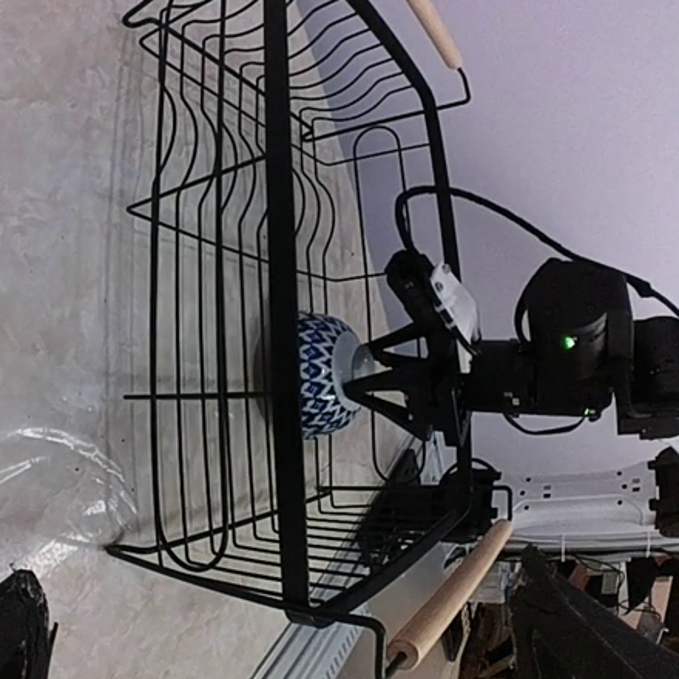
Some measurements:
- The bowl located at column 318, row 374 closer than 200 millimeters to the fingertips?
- no
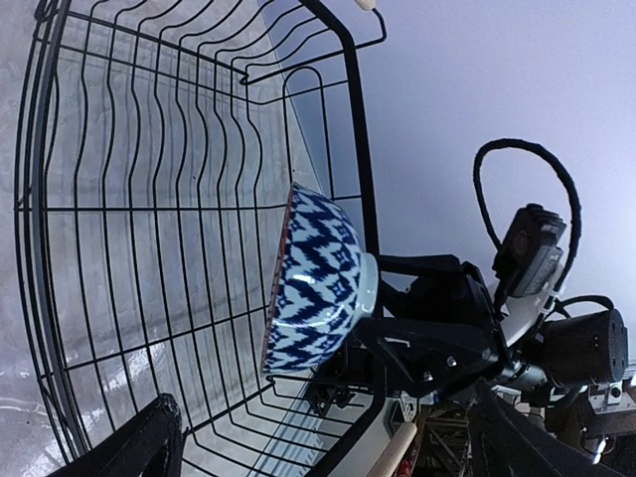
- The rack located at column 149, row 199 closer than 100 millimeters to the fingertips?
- no
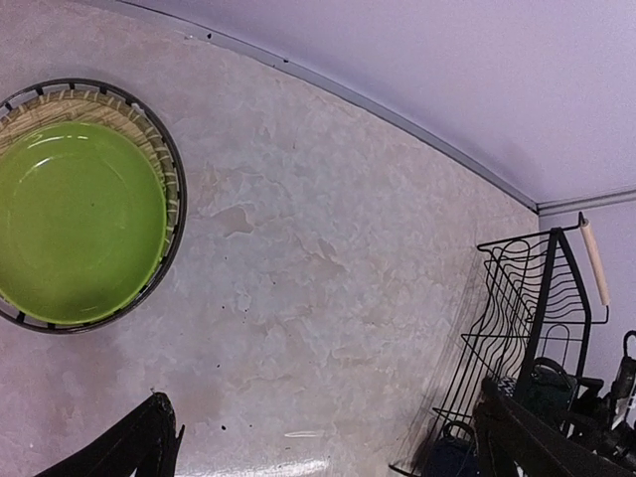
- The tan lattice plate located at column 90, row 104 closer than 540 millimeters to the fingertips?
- yes
